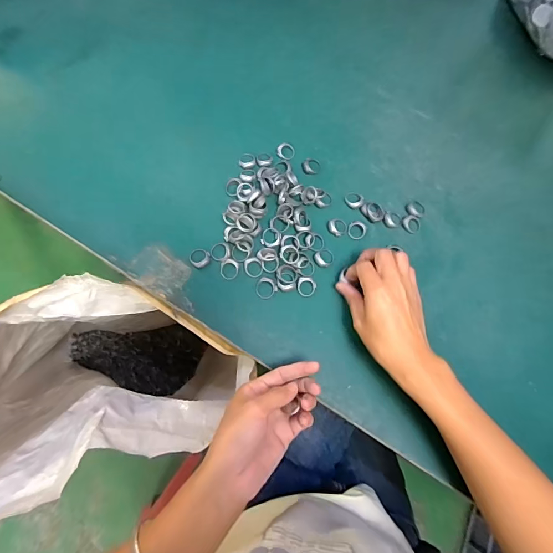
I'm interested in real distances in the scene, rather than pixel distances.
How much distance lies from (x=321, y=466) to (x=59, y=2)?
2.573 feet

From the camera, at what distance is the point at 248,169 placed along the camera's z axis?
46.4 cm

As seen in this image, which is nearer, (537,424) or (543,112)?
(537,424)

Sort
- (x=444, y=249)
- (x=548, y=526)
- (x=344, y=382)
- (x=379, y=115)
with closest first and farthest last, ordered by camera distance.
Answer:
1. (x=548, y=526)
2. (x=344, y=382)
3. (x=444, y=249)
4. (x=379, y=115)

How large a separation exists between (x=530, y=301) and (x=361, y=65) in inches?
15.53

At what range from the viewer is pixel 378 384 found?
41.1 cm

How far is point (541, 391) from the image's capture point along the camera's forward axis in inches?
17.03

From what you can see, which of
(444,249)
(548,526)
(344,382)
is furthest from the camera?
(444,249)

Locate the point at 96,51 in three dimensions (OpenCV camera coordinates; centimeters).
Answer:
(-27.2, -33.9, 48.8)

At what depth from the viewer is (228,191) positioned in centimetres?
45.8

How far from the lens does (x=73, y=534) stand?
3.192ft

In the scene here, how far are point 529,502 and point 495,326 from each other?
17.4 cm

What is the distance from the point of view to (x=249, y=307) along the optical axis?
421 millimetres

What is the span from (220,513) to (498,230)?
1.441 ft

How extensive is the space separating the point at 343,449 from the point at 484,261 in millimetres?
316

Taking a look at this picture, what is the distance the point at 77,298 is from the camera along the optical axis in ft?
1.508

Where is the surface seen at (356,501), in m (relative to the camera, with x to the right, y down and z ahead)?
(0.086, 0.250, 0.455)

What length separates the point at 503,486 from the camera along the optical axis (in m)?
0.338

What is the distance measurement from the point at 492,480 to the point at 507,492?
0.012 meters

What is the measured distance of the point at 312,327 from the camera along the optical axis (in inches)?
16.51

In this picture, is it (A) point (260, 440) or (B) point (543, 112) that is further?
(B) point (543, 112)

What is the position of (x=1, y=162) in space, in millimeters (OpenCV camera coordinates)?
(-365, -152, 435)

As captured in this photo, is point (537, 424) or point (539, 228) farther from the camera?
point (539, 228)
